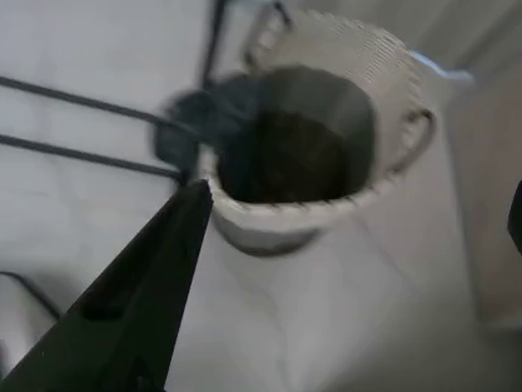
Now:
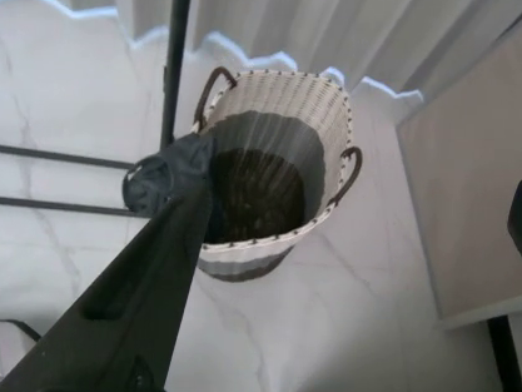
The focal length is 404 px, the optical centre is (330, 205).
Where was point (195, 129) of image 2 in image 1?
[244, 69]
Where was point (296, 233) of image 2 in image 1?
[352, 203]
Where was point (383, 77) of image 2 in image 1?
[432, 51]
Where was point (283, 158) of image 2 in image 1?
[326, 126]
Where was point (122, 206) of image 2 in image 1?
[148, 159]
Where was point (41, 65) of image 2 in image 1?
[69, 0]
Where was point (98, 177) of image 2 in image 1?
[121, 126]
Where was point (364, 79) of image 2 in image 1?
[414, 54]
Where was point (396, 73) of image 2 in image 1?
[448, 47]
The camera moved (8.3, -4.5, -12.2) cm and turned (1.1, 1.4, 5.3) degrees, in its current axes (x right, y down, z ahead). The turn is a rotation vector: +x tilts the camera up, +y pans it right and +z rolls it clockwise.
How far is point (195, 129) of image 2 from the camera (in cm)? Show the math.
Match in image 1: (244, 69)
Lens distortion: small
Corrected for the turn = (244, 69) rotated by (-1.1, -1.4, -5.3) degrees = (222, 86)
Parallax in y = 86 - 129 = -43 px
Pixels from centre = 86 - 205 = -119 px
Depth = (focal length · move down - pixels from centre · move ahead) / parallax = (404 · (-4.5) - (-119) · (-12.2)) / (-43) = (-1818 - 1451.8) / (-43) = -3269.8 / (-43) = 76.0 cm
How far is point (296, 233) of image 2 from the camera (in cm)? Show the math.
Match in image 1: (352, 203)
Lens distortion: small
Corrected for the turn = (352, 203) rotated by (-1.1, -1.4, -5.3) degrees = (342, 209)
Parallax in x = 342 - 296 = 46 px
Pixels from centre = 342 - 330 = 12 px
Depth = (focal length · move right - pixels from centre · move ahead) / parallax = (404 · 8.3 - 12 · (-12.2)) / 46 = (3353.2 - (-146.4)) / 46 = 3499.6 / 46 = 76.1 cm
